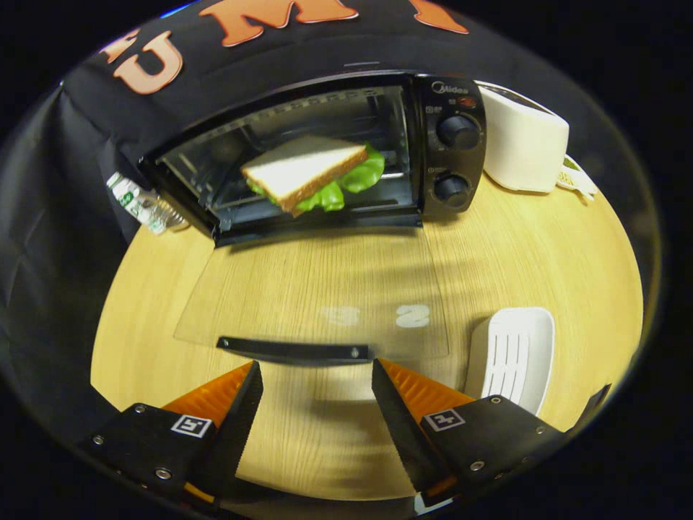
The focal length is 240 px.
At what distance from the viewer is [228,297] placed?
254 millimetres

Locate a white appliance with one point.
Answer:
(524, 141)

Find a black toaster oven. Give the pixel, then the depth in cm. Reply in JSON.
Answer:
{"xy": [452, 144], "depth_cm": 14.6}

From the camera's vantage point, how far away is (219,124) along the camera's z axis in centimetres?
14.4

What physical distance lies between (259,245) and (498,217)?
0.305 metres

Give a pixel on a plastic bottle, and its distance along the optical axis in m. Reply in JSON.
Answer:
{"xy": [145, 206], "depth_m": 0.314}

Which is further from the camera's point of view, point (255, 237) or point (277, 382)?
point (255, 237)

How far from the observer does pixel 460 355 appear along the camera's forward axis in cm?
17.3

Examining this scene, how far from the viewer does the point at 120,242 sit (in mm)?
640

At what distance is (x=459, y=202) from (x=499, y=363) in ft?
0.525

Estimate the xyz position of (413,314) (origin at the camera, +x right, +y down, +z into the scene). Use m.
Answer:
(0.061, 0.055, 0.203)

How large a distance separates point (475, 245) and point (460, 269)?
0.138 feet

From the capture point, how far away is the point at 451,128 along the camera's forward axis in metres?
0.131

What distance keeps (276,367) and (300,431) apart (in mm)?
80

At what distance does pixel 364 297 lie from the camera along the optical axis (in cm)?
22.1

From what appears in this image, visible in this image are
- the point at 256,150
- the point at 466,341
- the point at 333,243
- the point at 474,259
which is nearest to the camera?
the point at 466,341

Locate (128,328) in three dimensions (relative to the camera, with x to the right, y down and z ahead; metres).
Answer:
(-0.381, 0.138, 0.269)

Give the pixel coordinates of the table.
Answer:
[549, 245]

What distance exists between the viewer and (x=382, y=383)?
0.116 m

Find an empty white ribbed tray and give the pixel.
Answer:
(512, 357)

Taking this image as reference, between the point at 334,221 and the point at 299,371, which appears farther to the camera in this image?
the point at 334,221

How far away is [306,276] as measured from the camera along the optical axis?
245mm
